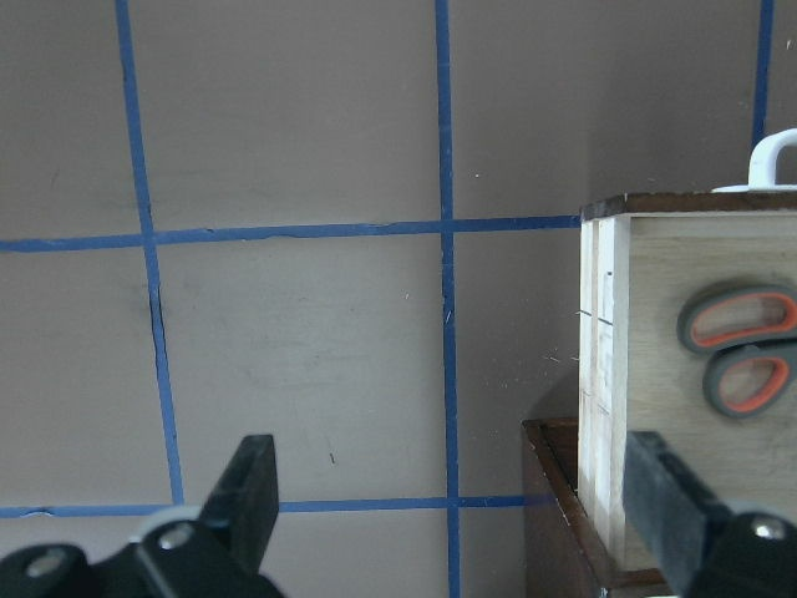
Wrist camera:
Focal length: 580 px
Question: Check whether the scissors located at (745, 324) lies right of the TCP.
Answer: yes

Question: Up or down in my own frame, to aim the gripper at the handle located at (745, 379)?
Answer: down

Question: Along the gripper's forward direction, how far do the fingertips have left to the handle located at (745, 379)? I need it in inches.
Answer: 7.4 in

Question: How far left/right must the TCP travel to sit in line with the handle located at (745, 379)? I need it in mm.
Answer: right 186 mm

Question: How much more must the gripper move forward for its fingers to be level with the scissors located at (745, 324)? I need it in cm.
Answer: 19.1 cm

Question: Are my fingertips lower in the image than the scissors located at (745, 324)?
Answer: yes

